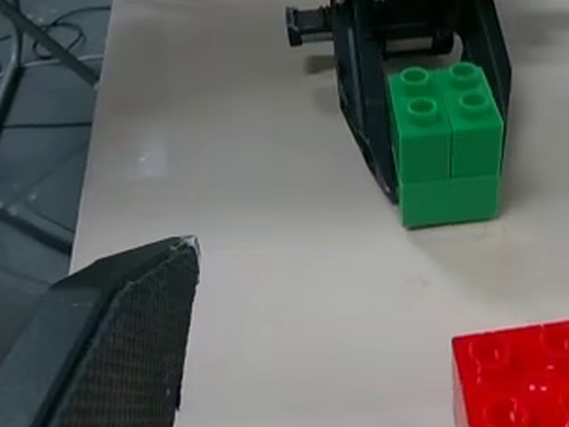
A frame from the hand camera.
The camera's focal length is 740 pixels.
A straight line from the green cube near (422,135) to the red cube near (534,411) would be 3.3 inches long.
A grasp on the green cube near (422,135) requires a jaw opening of about 0.6 inches.
Comparing the red cube near (534,411) and the green cube near (422,135), the more distant object is the green cube.
The estimate for the length of the green cube near (422,135) is 1.4 inches.
